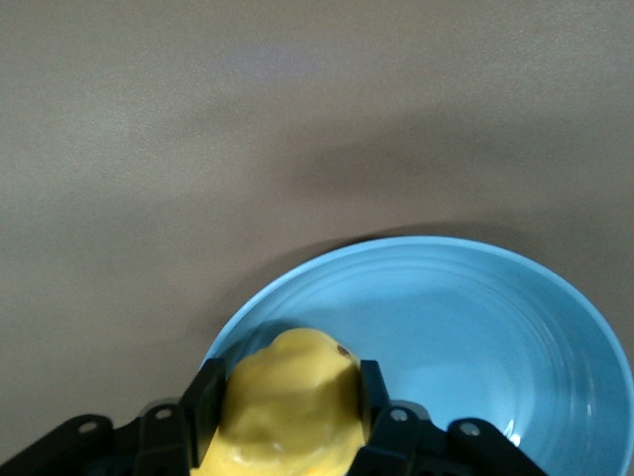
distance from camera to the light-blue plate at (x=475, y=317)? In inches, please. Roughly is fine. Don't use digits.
seven inches
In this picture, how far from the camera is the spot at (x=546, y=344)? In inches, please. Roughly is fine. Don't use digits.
seven inches
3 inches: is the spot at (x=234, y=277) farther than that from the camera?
yes
